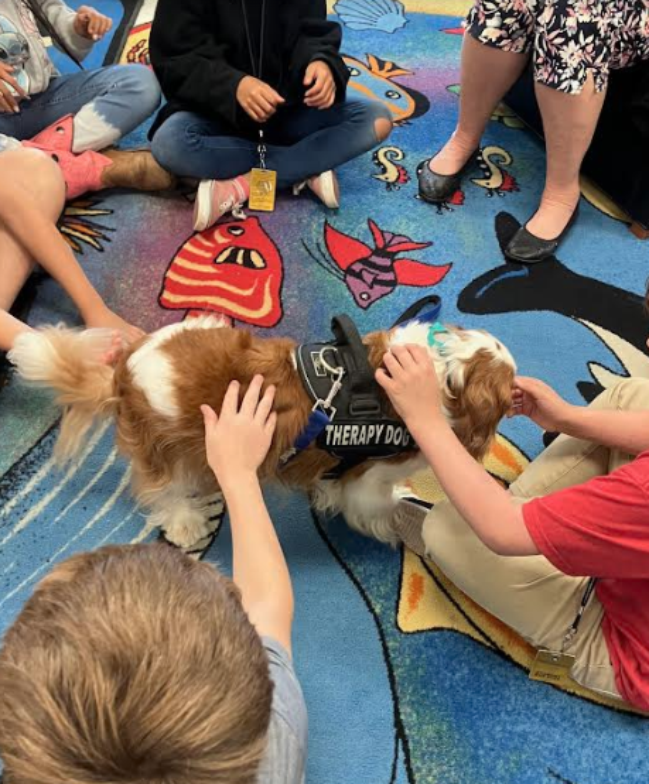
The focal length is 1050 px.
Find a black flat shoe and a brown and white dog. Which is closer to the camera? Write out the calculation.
Black flat shoe: pixel (535, 245), depth ≈ 227.0 cm
Brown and white dog: pixel (205, 376), depth ≈ 151.1 cm
Compare the depths: 151.1 < 227.0
Closer to the camera: brown and white dog
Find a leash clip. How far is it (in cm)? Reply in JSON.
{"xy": [332, 393], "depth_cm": 152.2}
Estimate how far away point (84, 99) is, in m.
2.319
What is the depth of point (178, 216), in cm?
229.9
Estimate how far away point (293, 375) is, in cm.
153.9
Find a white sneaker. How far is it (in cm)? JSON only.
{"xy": [218, 202], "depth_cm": 223.9}
